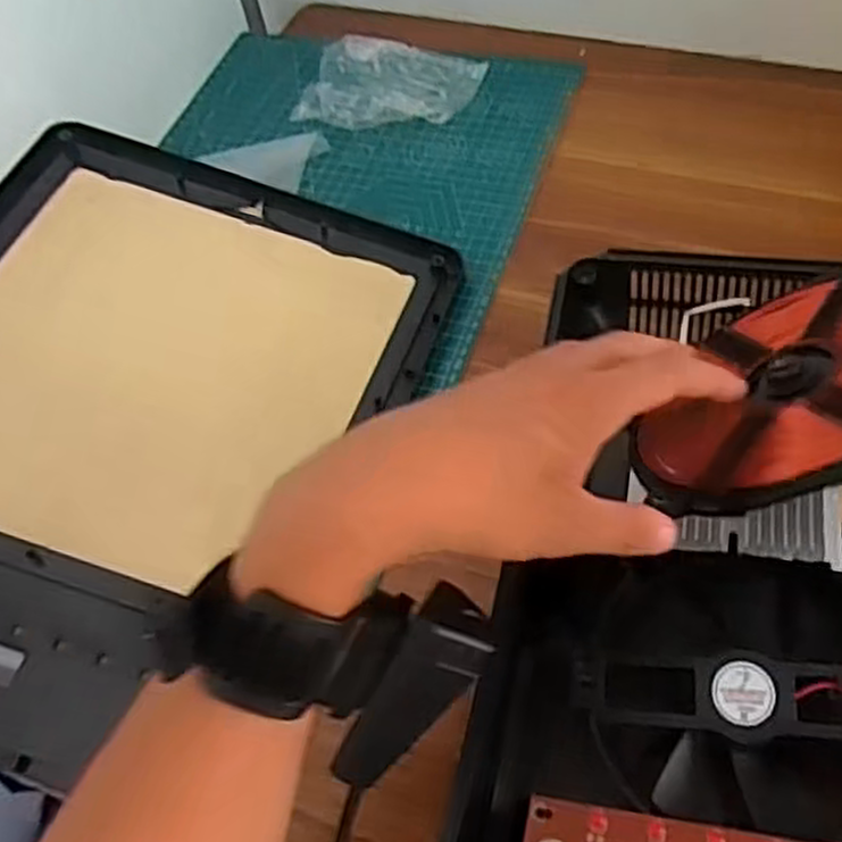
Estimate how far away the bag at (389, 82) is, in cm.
63.8
